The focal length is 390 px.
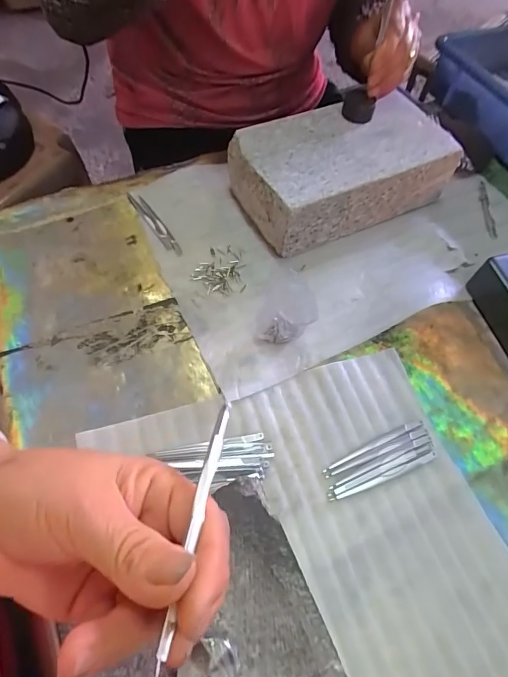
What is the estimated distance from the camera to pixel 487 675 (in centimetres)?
28.7

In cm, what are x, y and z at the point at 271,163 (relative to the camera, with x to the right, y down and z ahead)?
(1.9, -18.9, 42.3)

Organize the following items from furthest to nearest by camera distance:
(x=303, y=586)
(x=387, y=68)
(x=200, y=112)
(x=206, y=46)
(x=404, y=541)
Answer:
(x=200, y=112)
(x=206, y=46)
(x=387, y=68)
(x=404, y=541)
(x=303, y=586)

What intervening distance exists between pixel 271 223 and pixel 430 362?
0.758 feet

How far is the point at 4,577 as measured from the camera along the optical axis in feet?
0.537

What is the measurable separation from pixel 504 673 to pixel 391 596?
9.2cm

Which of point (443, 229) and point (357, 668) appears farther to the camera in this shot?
point (443, 229)

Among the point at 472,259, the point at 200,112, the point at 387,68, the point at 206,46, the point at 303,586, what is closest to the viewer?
the point at 303,586

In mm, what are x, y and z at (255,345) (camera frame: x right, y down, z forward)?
(2, 7, 402)

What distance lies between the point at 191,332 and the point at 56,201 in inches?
9.88

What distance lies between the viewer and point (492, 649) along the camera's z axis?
0.294 meters

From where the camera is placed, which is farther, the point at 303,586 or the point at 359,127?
the point at 359,127

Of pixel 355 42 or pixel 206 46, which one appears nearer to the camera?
pixel 355 42

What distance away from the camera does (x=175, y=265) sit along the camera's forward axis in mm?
447

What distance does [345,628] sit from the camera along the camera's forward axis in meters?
0.290

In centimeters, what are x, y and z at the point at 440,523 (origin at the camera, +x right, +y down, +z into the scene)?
(15.8, 15.7, 33.2)

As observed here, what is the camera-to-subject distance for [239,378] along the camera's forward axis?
1.273 feet

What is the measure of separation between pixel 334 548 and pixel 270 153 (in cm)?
39.5

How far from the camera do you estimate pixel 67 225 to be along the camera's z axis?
1.552ft

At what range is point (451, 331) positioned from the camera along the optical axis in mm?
433

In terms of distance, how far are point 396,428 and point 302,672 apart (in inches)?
8.14

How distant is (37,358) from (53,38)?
5.986 ft

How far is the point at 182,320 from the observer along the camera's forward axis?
1.367 feet
